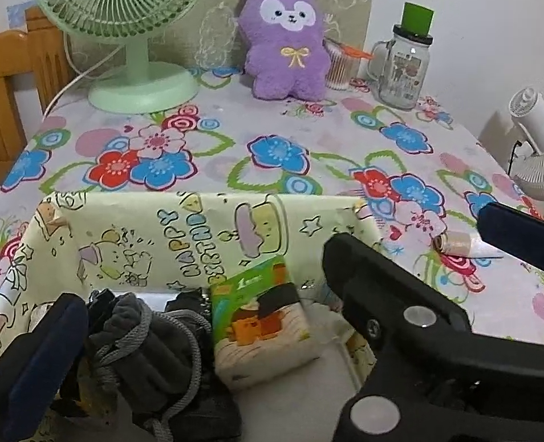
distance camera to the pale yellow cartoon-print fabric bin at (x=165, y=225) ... 19.6 centimeters
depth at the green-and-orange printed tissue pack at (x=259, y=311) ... 18.8 centimeters
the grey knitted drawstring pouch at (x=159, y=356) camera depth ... 15.0 centimeters
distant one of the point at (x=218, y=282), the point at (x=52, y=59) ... the point at (x=52, y=59)
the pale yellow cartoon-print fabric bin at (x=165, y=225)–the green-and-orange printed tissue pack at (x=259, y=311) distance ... 7.2 centimeters
